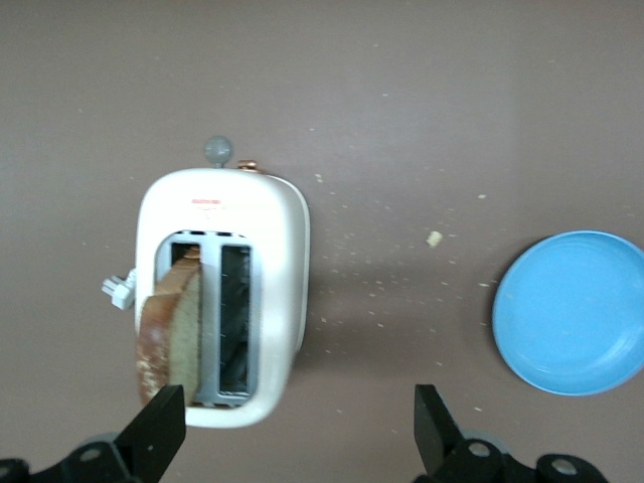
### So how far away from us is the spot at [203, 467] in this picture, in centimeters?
Its depth is about 51.0 cm.

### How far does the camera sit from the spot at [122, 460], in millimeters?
I'd say 105 mm.

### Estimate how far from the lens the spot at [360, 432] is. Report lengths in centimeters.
The spot at [360, 432] sits about 49.9 cm away.

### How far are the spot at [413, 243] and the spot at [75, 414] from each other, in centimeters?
Somewhere around 48.8 cm.

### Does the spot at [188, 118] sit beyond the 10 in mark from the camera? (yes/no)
Yes.

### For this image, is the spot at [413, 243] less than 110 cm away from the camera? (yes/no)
Yes.

